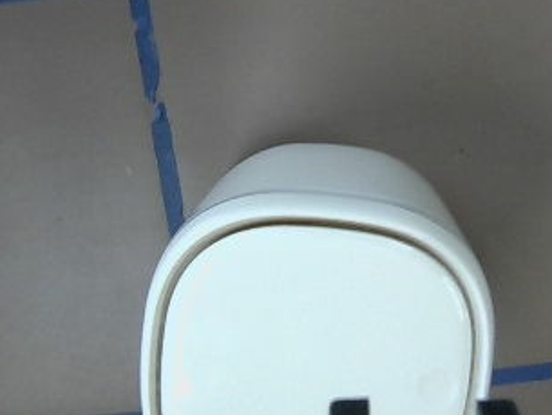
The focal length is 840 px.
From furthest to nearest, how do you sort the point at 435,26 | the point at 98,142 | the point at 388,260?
the point at 98,142 → the point at 435,26 → the point at 388,260

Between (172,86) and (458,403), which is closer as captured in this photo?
(458,403)

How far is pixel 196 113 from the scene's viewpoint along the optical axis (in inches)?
16.89

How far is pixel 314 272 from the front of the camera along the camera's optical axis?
0.302 meters

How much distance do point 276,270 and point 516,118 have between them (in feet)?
0.587

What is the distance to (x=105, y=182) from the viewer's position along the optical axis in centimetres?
44.4

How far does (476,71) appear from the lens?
410 millimetres

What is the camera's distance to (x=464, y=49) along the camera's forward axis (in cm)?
40.8

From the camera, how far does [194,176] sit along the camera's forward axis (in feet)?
1.440

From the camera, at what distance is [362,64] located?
0.414 m

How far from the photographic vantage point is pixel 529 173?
42.2 cm

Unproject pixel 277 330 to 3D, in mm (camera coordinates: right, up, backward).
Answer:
(1, -44, -310)

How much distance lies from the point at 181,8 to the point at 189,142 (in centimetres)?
6.8

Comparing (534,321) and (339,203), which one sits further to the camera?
(534,321)

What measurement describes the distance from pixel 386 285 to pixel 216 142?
161 millimetres

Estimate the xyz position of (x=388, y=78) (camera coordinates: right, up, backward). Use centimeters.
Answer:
(5.6, 6.5, -41.5)

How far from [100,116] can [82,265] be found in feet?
0.265

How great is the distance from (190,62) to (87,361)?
173 mm

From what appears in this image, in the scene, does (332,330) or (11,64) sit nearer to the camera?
(332,330)

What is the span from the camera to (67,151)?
0.441 meters

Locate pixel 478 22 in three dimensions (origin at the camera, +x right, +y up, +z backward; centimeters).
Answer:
(10.0, 9.2, -40.3)

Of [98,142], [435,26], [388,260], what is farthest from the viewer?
[98,142]

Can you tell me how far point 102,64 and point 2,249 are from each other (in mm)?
113
